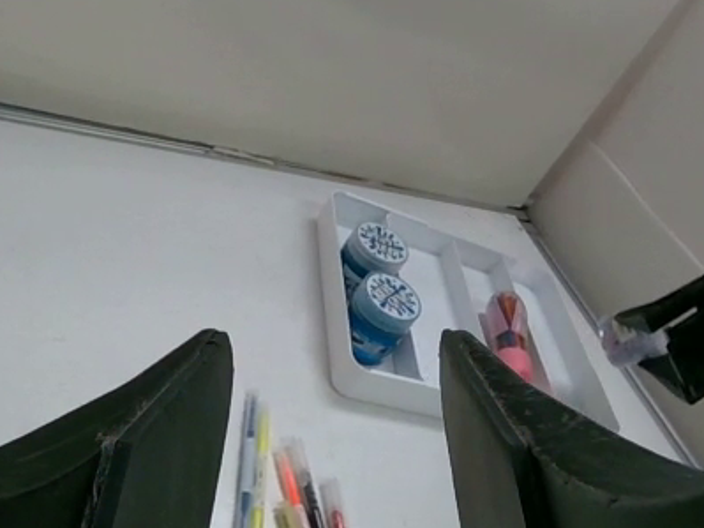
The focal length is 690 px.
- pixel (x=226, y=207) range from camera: 0.750 m
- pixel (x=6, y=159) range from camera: 0.644 m
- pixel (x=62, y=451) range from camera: 0.082 m
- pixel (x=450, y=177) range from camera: 1.023 m
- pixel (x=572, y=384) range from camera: 0.817 m
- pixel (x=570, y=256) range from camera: 1.075 m
